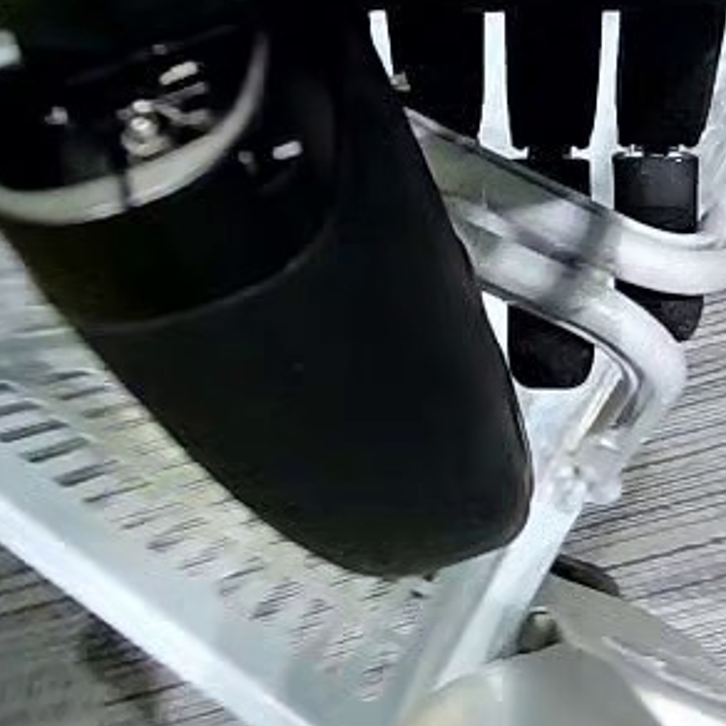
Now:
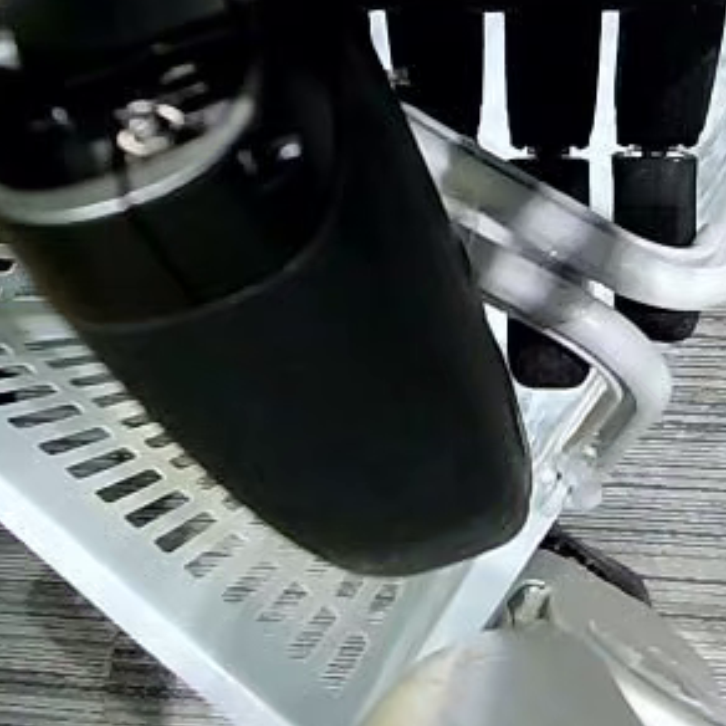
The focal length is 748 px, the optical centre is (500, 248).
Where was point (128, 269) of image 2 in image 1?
on the gripper
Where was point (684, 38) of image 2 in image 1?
on the gripper
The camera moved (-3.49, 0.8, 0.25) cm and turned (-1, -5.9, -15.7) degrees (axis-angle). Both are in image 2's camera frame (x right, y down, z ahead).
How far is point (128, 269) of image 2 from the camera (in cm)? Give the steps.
Match in image 1: it moves with the camera, so can't triangulate
Depth by eye ~ 5.5 cm
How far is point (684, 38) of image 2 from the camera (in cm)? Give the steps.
Match in image 1: it moves with the camera, so can't triangulate
Depth by eye ~ 9.9 cm
